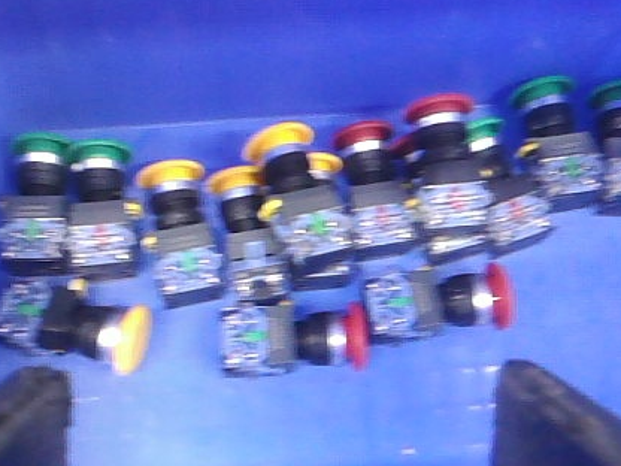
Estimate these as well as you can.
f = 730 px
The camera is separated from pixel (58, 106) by 417 mm.
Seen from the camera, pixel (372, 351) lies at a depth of 412 mm.
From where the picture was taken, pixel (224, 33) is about 384 mm away.
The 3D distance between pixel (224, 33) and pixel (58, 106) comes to 110 mm.
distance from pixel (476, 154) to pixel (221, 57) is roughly 158 mm
